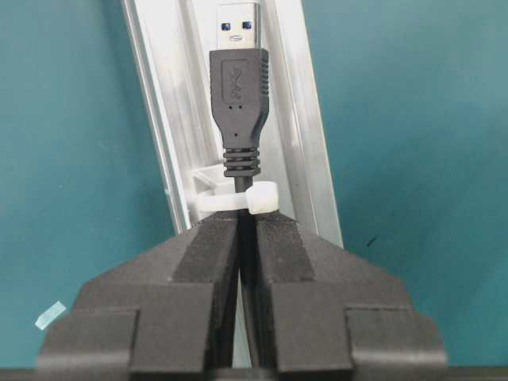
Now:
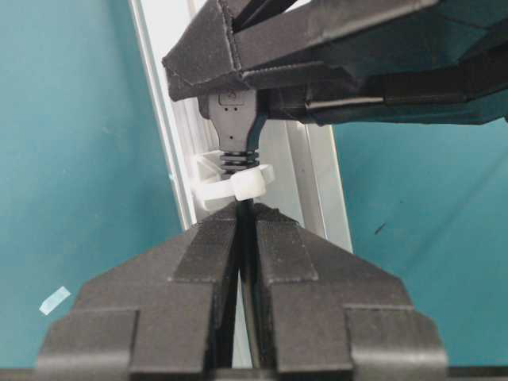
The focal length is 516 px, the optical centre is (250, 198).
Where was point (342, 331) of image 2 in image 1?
on the gripper
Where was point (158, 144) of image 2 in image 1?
[154, 158]
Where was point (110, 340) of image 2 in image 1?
on the gripper
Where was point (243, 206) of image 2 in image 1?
moved
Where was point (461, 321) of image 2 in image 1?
[452, 332]
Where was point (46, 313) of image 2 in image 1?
[41, 328]
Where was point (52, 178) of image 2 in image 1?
[49, 193]
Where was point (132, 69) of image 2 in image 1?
[129, 85]
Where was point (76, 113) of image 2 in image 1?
[73, 129]
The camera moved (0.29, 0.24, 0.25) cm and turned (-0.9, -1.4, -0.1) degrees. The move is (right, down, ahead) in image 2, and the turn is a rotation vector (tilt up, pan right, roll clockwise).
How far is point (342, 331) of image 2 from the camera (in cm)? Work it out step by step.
Same point in image 1: it moves with the camera, so can't triangulate
Depth ≈ 7.8 cm
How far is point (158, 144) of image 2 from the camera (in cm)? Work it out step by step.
Same point in image 1: (154, 158)
Lens distortion: small
With the camera's turn undone = (154, 158) rotated by (0.9, 1.4, 0.1) degrees = (167, 150)
Disparity in x = 167 - 158 = 9 px, too small to triangulate
Depth ≈ 19.6 cm
